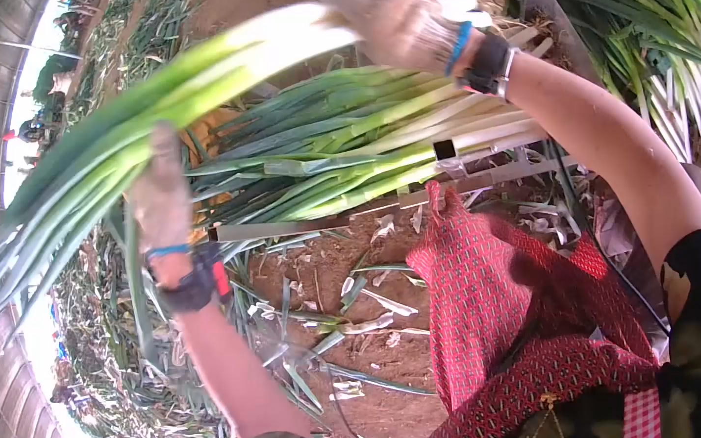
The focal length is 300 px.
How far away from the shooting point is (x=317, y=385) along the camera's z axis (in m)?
1.050

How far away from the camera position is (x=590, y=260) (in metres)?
0.497

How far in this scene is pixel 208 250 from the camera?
317mm

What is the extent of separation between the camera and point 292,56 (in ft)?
0.781

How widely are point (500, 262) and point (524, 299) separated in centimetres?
7.2

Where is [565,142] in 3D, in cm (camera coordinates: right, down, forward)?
(18.9, -6.5, 21.0)

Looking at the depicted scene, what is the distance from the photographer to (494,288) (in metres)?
0.384

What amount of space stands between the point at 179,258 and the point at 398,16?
0.295m

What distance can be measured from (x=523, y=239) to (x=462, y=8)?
503 mm

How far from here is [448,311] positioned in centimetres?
40.8

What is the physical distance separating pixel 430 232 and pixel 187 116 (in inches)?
13.58

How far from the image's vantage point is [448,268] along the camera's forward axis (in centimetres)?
39.7

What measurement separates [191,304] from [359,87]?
0.528 meters

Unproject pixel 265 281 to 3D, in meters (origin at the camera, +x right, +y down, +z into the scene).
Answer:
(-0.335, 0.252, 1.149)

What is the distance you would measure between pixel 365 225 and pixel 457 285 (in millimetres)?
573

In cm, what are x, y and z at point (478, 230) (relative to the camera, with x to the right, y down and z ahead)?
(17.8, 1.8, 39.7)

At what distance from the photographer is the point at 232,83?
23.4cm

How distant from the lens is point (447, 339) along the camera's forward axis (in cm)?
42.0
